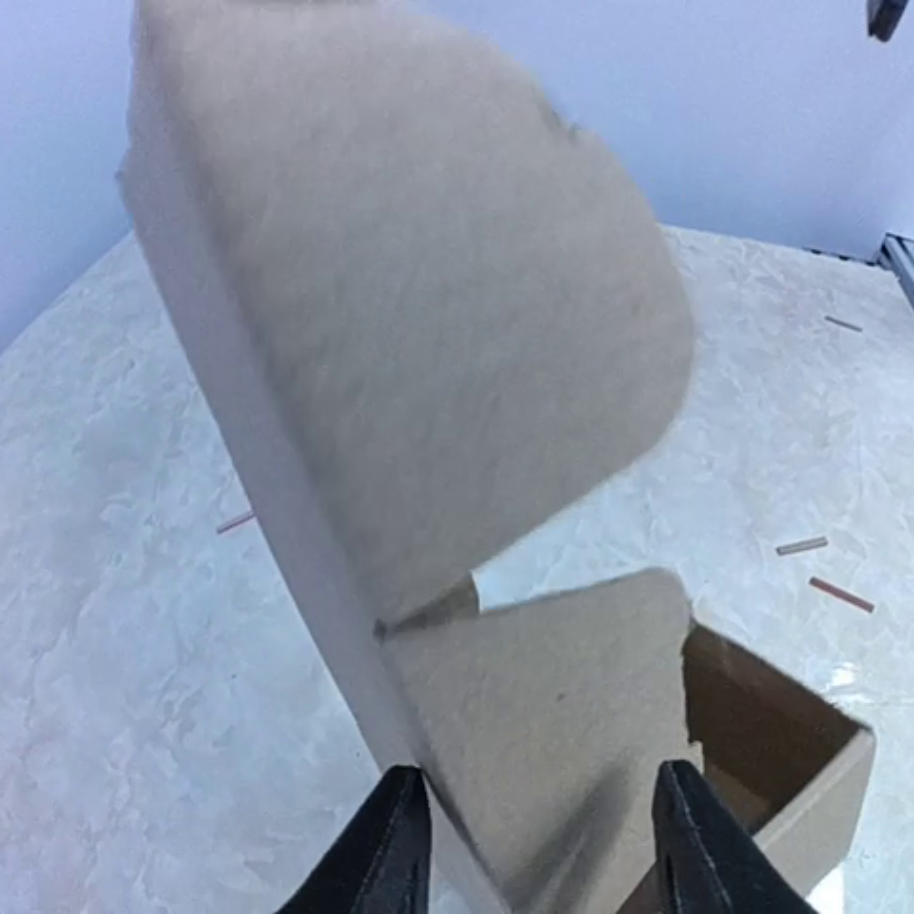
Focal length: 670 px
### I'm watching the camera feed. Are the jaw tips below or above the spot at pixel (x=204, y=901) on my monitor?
above

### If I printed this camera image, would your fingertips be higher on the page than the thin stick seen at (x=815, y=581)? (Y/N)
N

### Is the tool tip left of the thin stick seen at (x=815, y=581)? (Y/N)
Y

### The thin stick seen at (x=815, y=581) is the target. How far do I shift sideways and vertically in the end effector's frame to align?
right by 13.7 cm, down by 10.0 cm

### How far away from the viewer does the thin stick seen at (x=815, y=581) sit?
~30.3 cm

